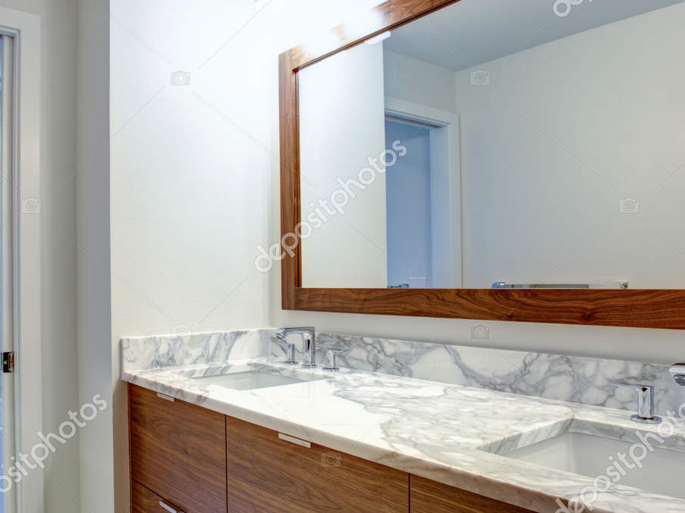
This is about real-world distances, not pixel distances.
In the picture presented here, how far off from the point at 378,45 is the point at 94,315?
128 cm

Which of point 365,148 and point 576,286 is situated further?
point 365,148

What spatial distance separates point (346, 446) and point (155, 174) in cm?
126

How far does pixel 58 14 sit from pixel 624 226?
1952mm

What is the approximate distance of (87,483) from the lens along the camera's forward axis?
1979mm

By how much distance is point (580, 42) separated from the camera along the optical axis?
1482 millimetres

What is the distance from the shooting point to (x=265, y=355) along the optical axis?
2217 millimetres

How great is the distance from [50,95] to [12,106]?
0.14m

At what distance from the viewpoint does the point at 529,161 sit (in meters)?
1.56

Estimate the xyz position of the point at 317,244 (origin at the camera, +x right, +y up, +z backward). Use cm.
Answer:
(-10, 4, -213)

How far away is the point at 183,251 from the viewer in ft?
6.66

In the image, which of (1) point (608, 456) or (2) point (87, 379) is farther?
(2) point (87, 379)

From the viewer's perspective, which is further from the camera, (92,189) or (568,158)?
(92,189)

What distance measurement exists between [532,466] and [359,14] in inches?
62.1

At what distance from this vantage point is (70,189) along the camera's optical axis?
6.79 feet

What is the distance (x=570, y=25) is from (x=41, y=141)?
1670 millimetres

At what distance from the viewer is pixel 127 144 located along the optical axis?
1916 mm

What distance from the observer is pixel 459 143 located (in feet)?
5.68

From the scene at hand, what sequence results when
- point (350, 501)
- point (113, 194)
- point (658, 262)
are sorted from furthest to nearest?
point (113, 194), point (658, 262), point (350, 501)

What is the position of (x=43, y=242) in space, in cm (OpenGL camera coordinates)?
(-106, 5, -200)

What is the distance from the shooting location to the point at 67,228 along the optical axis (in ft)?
6.75

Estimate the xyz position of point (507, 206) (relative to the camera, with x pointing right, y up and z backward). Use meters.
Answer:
(0.41, 0.12, -1.60)

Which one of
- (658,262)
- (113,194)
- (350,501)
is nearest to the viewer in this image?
(350,501)
